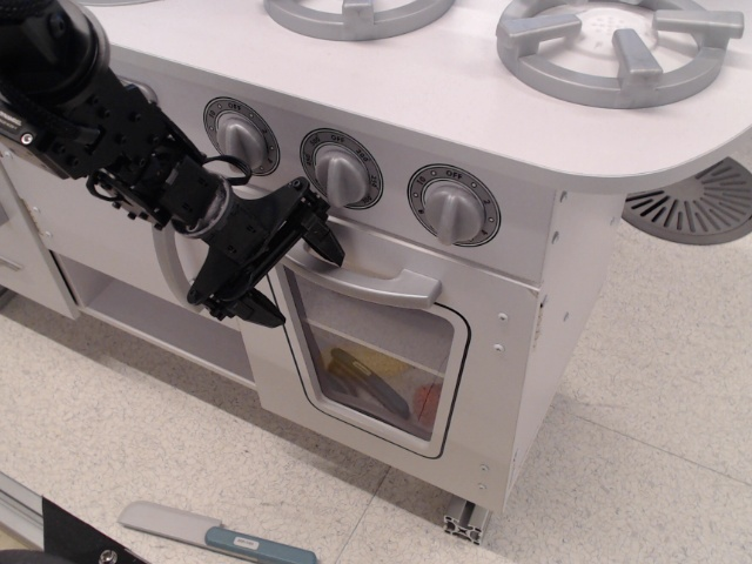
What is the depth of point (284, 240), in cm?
44.8
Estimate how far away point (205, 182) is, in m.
0.387
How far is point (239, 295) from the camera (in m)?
0.445
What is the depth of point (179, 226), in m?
0.401
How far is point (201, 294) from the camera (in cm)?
43.5
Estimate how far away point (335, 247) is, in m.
0.465
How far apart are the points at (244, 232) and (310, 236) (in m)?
0.046
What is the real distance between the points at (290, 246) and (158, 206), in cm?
9.6
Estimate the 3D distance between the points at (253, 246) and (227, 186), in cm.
4.5
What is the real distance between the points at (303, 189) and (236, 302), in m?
0.081
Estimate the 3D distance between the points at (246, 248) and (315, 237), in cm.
4.7
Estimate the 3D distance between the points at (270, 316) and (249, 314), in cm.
1.8
